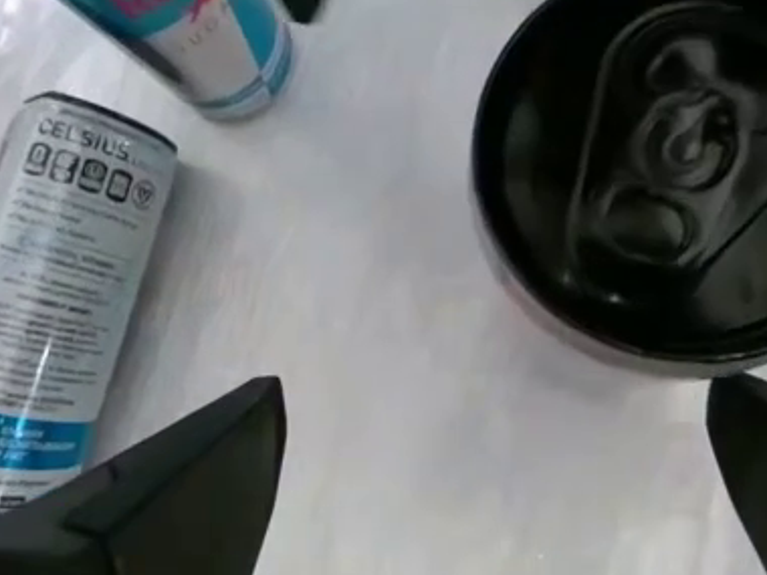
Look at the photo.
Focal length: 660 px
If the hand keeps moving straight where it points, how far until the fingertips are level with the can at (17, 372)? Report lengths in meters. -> It's 0.091 meters.
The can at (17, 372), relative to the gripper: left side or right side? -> Confirmed: left.
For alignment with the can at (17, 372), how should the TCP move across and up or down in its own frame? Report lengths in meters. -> The gripper should go 0.144 meters to the left and 0.038 meters down.
